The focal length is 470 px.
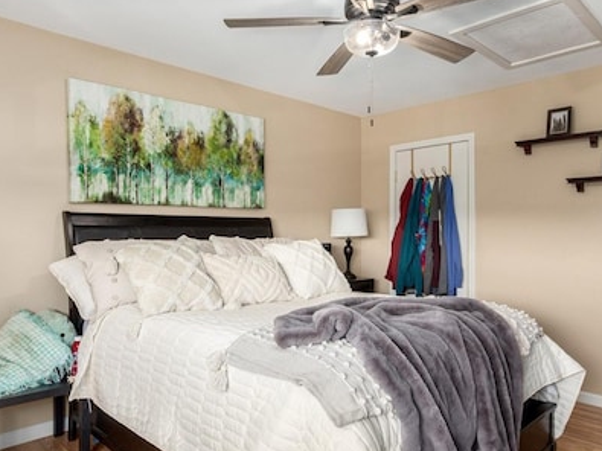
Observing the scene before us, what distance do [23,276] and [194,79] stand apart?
1808mm

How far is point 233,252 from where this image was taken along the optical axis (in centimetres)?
307

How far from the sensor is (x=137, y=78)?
3.27 m

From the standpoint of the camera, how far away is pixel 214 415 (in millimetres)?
1741

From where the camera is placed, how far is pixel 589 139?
3.40 m

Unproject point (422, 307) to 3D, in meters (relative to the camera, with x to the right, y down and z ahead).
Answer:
(0.54, 0.36, 2.04)

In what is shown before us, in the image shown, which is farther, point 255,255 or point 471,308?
point 255,255

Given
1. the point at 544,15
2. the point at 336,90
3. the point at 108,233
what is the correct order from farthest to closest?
the point at 336,90 → the point at 108,233 → the point at 544,15

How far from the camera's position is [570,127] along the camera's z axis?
3478mm

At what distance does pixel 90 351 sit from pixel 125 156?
1.32 meters

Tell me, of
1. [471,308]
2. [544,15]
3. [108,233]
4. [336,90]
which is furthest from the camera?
[336,90]

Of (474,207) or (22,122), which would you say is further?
(474,207)

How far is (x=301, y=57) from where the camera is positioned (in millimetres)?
3268

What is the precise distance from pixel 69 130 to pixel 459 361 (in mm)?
2619

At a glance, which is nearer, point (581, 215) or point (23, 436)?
point (23, 436)

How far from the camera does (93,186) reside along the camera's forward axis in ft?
9.99

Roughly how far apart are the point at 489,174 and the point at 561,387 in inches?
83.9

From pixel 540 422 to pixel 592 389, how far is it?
1.64 metres

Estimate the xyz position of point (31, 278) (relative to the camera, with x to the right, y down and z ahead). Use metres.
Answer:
(-1.59, 0.31, 2.81)

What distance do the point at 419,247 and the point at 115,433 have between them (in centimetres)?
291

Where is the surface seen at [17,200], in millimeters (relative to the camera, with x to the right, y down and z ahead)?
(-1643, -147, 2765)

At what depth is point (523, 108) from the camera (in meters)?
3.77

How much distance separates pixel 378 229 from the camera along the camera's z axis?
15.8ft
